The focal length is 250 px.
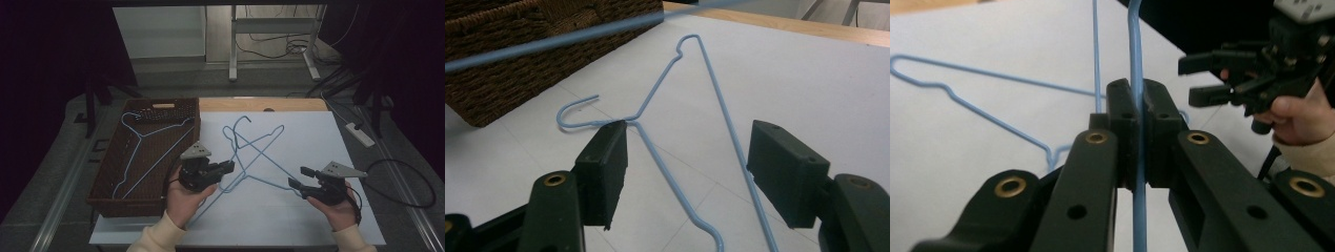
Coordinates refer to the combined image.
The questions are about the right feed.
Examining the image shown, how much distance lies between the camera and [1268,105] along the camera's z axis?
0.25 meters

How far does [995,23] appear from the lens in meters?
0.39

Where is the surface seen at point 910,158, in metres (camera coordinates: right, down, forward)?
(-0.190, 0.030, 0.238)

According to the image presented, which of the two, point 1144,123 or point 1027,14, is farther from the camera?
point 1027,14

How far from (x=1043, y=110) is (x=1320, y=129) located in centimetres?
32.4

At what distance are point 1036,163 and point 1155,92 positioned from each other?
0.20 metres

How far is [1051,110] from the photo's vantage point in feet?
1.06

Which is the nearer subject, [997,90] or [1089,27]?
[997,90]

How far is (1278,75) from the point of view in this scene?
25.3 cm

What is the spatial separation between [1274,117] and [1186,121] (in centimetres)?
12.6

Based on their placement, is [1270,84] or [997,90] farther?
[997,90]

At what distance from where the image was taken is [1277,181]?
0.06 meters

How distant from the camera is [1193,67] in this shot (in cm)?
30.2

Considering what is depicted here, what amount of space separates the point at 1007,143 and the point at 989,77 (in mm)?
104

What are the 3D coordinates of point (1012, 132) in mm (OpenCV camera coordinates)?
(-113, 8, 288)

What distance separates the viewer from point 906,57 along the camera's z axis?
302 mm

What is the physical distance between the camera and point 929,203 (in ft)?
0.72
